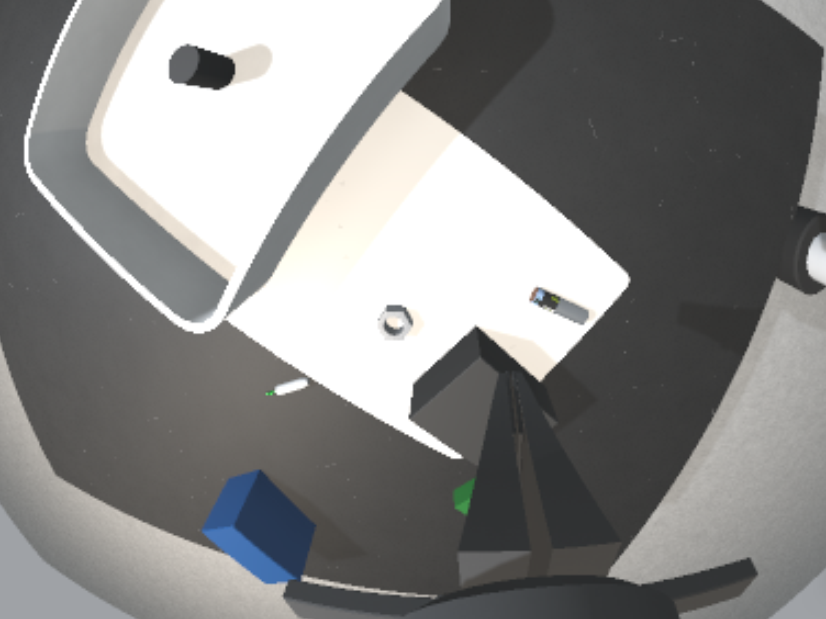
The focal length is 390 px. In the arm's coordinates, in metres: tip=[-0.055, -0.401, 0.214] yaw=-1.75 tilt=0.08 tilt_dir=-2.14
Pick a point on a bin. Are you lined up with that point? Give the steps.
Bin: pixel (238, 141)
Going straight down, the gripper lands at: (480, 266)
Error right in the picture ≈ -0.187 m
Error up in the picture ≈ 0.118 m
Picture right, in the arm's axes = (cos(yaw), sin(yaw)) = (cos(-1.75), sin(-1.75)) = (-0.178, -0.984)
Picture up, in the arm's axes = (-sin(yaw), cos(yaw)) = (0.984, -0.178)
Move = error right * picture right + error up * picture up = -0.187 * (-0.178, -0.984) + 0.118 * (0.984, -0.178) = (0.149, 0.163) m
Target = tip + move = (-0.055, -0.401) + (0.149, 0.163) = (0.094, -0.238) m
Length of the move = sqrt(0.149^2 + 0.163^2) = 0.221 m
Lined up (within 0.02 m)? 0.221 >= 0.02, so no
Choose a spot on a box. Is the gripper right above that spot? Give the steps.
Box: pixel (466, 394)
Going straight down, the gripper lands at: (480, 266)
Error right in the picture ≈ -0.016 m
Error up in the picture ≈ -0.081 m
Picture right, in the arm's axes = (cos(yaw), sin(yaw)) = (cos(-1.75), sin(-1.75)) = (-0.178, -0.984)
Picture up, in the arm's axes = (-sin(yaw), cos(yaw)) = (0.984, -0.178)
Move = error right * picture right + error up * picture up = -0.016 * (-0.178, -0.984) + (-0.081) * (0.984, -0.178) = (-0.077, 0.030) m
Target = tip + move = (-0.055, -0.401) + (-0.077, 0.030) = (-0.132, -0.371) m
Length of the move = sqrt((-0.077)^2 + 0.030^2) = 0.083 m
Lined up (within 0.02 m)? 0.083 >= 0.02, so no
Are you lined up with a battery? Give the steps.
Battery: pixel (559, 306)
Going straight down, the gripper lands at: (480, 266)
Error right in the picture ≈ 0.061 m
Error up in the picture ≈ -0.031 m
Picture right, in the arm's axes = (cos(yaw), sin(yaw)) = (cos(-1.75), sin(-1.75)) = (-0.178, -0.984)
Picture up, in the arm's axes = (-sin(yaw), cos(yaw)) = (0.984, -0.178)
Move = error right * picture right + error up * picture up = 0.061 * (-0.178, -0.984) + (-0.031) * (0.984, -0.178) = (-0.041, -0.055) m
Target = tip + move = (-0.055, -0.401) + (-0.041, -0.055) = (-0.096, -0.456) m
Length of the move = sqrt((-0.041)^2 + (-0.055)^2) = 0.069 m
Lined up (within 0.02 m)? 0.069 >= 0.02, so no
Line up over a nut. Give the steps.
Nut: pixel (392, 330)
Going straight down, the gripper lands at: (480, 266)
Error right in the picture ≈ -0.074 m
Error up in the picture ≈ -0.049 m
Picture right, in the arm's axes = (cos(yaw), sin(yaw)) = (cos(-1.75), sin(-1.75)) = (-0.178, -0.984)
Picture up, in the arm's axes = (-sin(yaw), cos(yaw)) = (0.984, -0.178)
Move = error right * picture right + error up * picture up = -0.074 * (-0.178, -0.984) + (-0.049) * (0.984, -0.178) = (-0.035, 0.082) m
Target = tip + move = (-0.055, -0.401) + (-0.035, 0.082) = (-0.090, -0.319) m
Length of the move = sqrt((-0.035)^2 + 0.082^2) = 0.089 m
Lined up before moving (within 0.02 m)? 0.089 >= 0.02, so no
